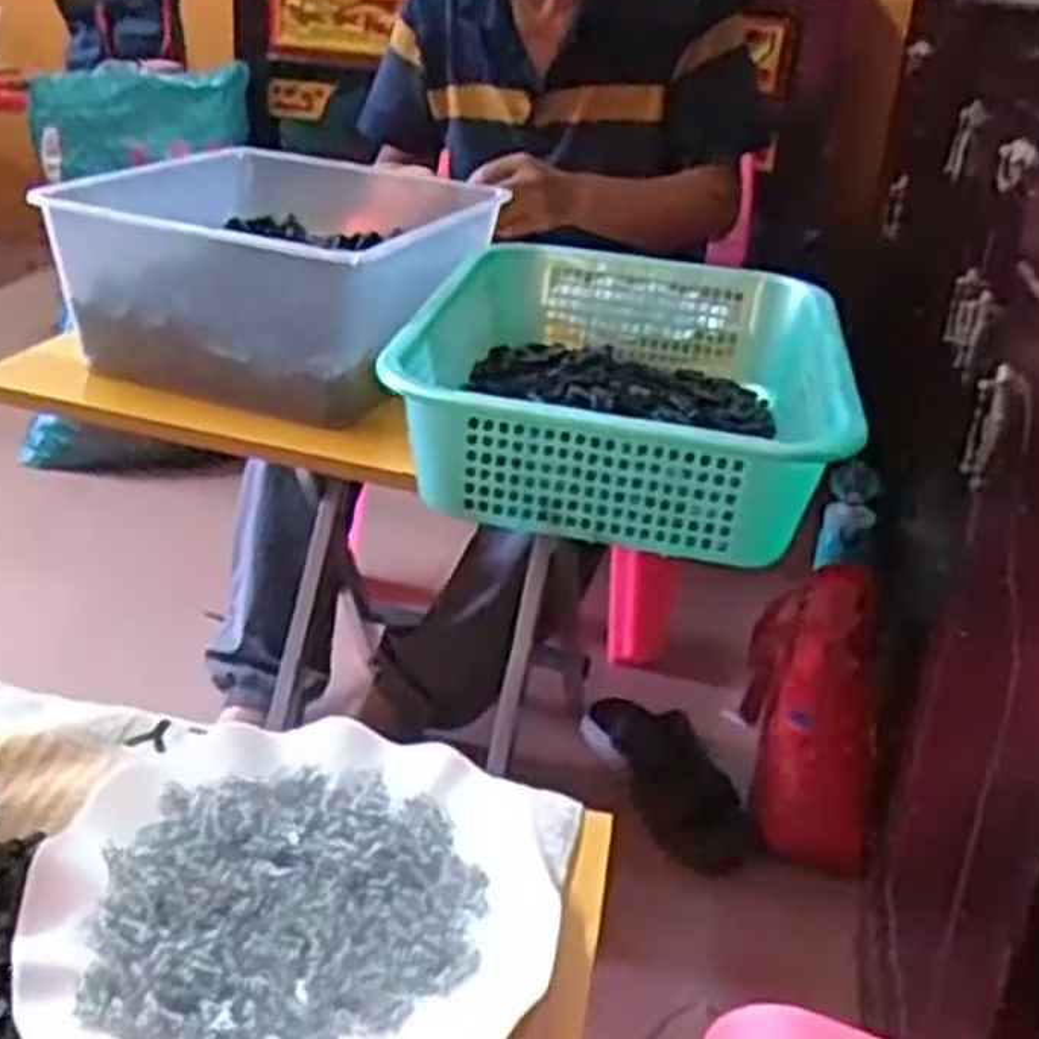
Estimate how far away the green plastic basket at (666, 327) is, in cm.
86.0
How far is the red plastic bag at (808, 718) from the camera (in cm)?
120.4
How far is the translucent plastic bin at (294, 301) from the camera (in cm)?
98.4
